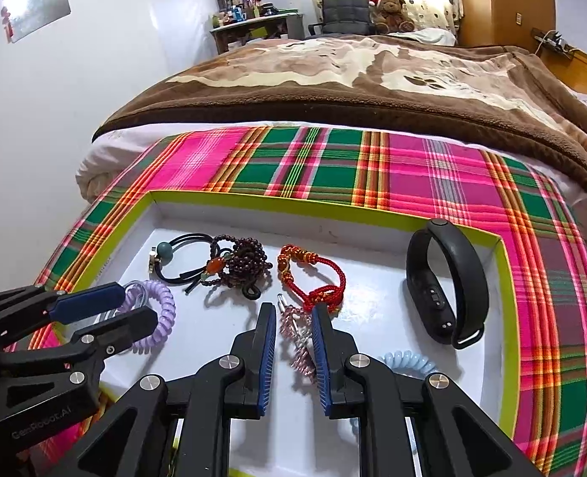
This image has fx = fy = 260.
At what distance from the camera does pixel 387,241 appear?
Estimated at 157 millimeters.

Which is closest to the camera between pixel 120,280 and pixel 241,103?
It's pixel 120,280.

Camera distance of pixel 355,160?
About 239 millimeters.

How far into the scene is pixel 404,301, counting from the camera?
141 millimeters, roughly.

depth check: pixel 141,174 beyond pixel 481,105? Return a boolean.
False

Measure how far pixel 141,174 and pixel 355,160 are from each other.
Estimated: 267 millimeters.

How far off is pixel 481,105 from pixel 404,301?
My estimate is 590 millimeters.

